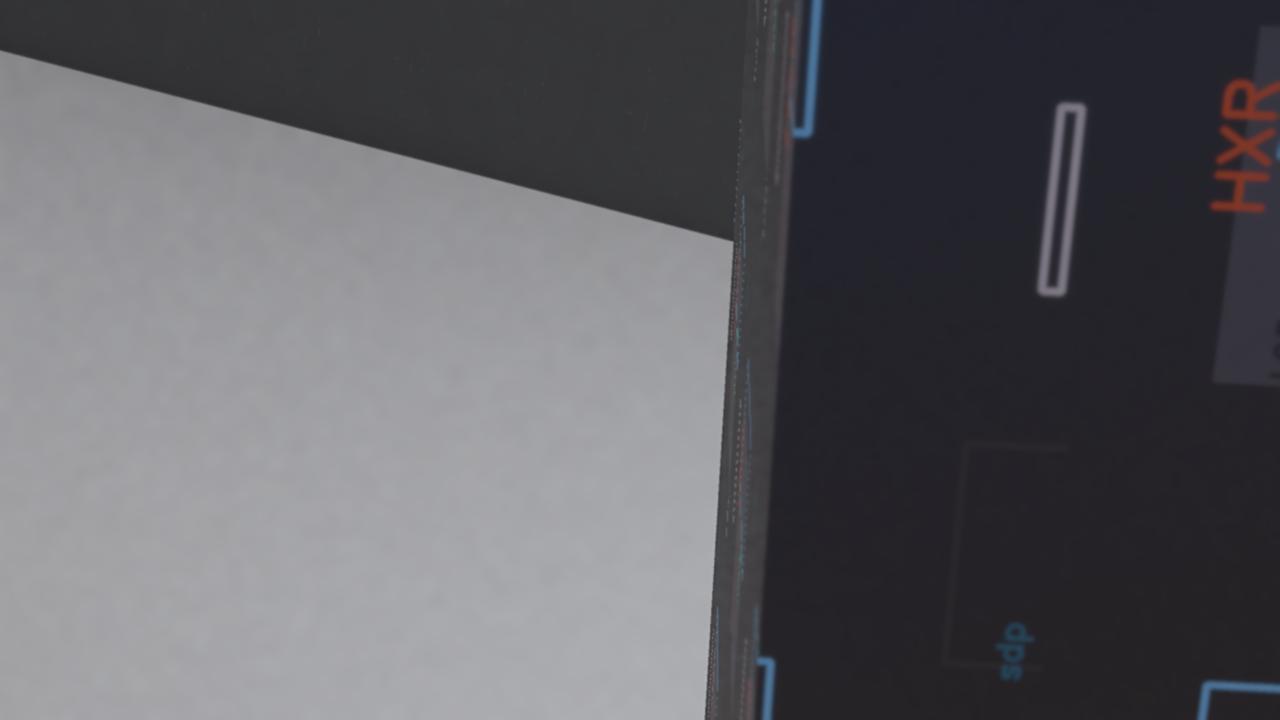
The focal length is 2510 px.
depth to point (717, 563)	414 millimetres
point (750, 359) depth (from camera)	301 millimetres
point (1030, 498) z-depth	229 millimetres
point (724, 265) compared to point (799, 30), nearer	Point (799, 30)
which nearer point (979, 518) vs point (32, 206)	Point (979, 518)
